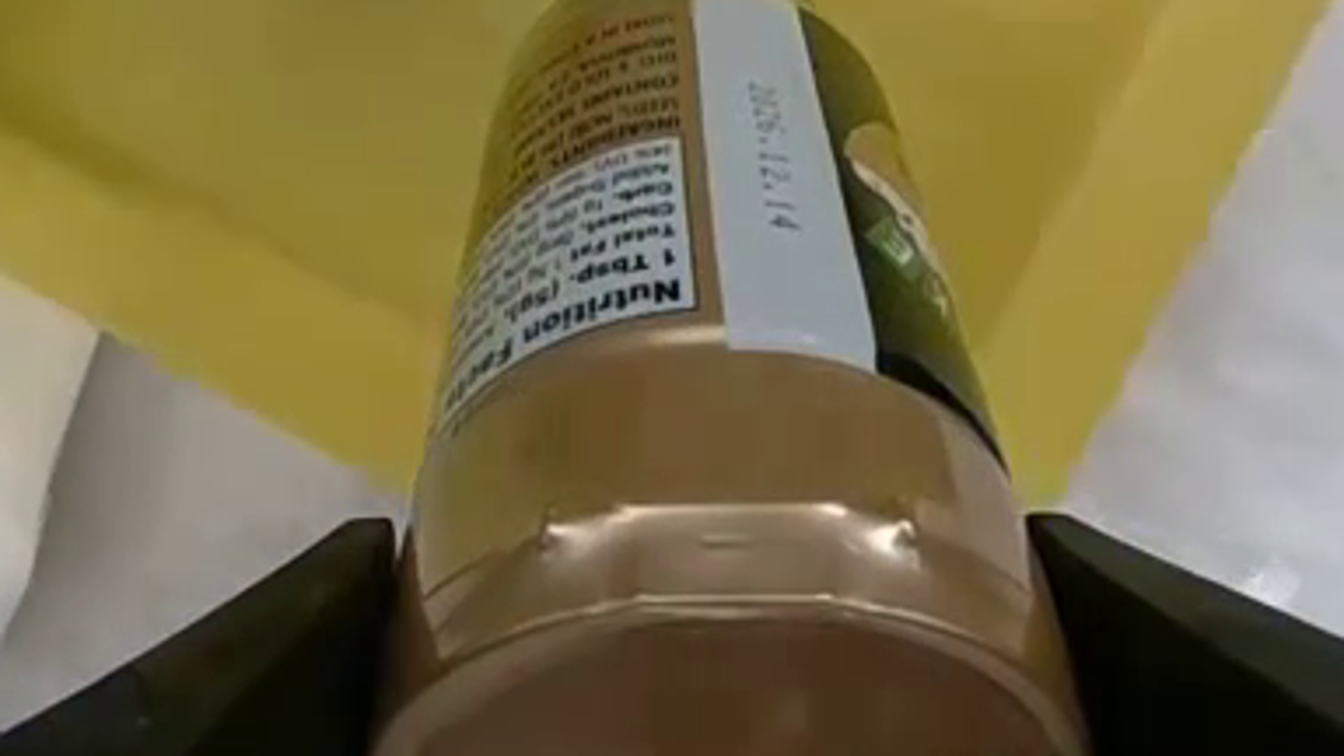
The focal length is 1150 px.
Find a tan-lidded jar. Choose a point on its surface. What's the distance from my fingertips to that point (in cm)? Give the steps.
Where the fingertips would meet: at (726, 566), depth ≈ 10.9 cm
Tan-lidded jar: at (726, 747), depth ≈ 8.8 cm
Forward = object depth − fingertip depth = 8.8 − 10.9 = -2.1 cm
Right of the fingertips ≈ -0.2 cm
Down from the fingertips ≈ 1.0 cm
Total distance = √(forward² + right² + down²) = √((-2.1)² + (-0.2)² + 1.0²) = 2.3 cm
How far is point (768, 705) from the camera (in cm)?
8.5
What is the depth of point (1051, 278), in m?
0.209
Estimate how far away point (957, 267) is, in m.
0.215
